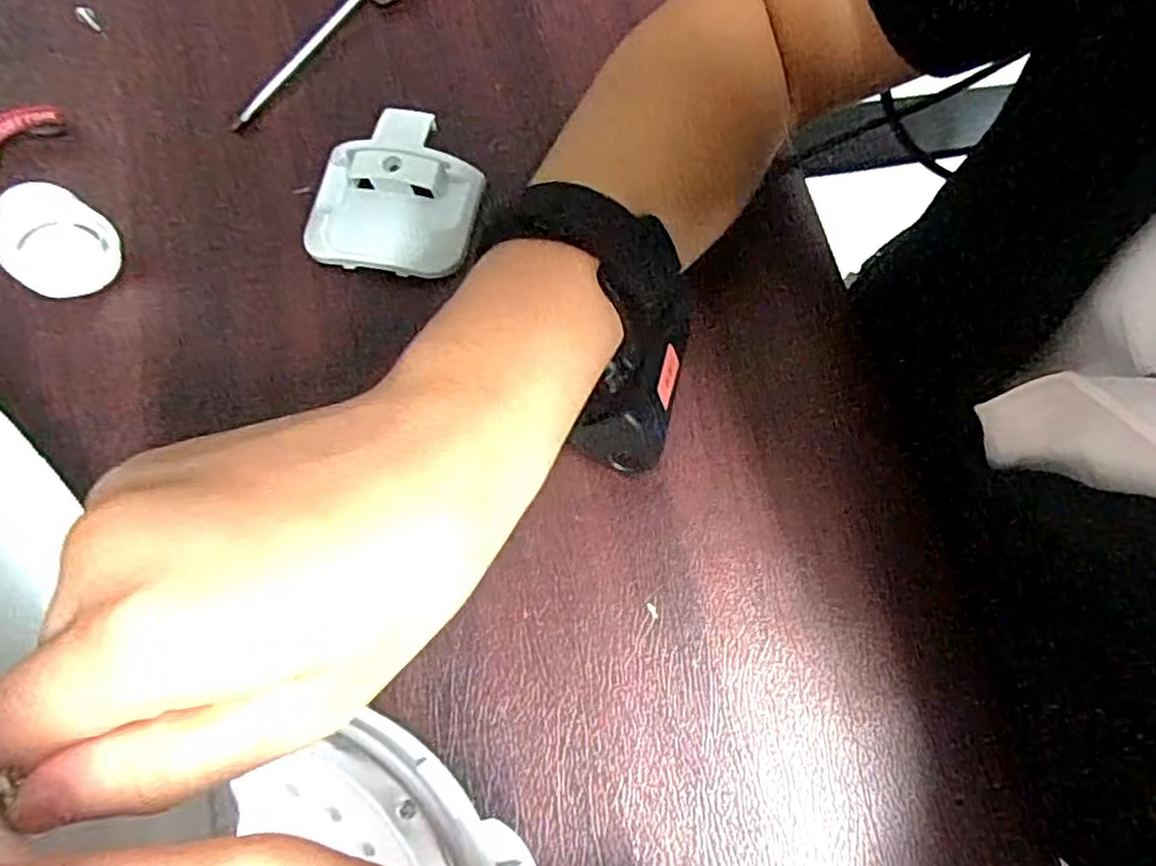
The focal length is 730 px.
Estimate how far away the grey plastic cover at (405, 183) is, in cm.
33.3
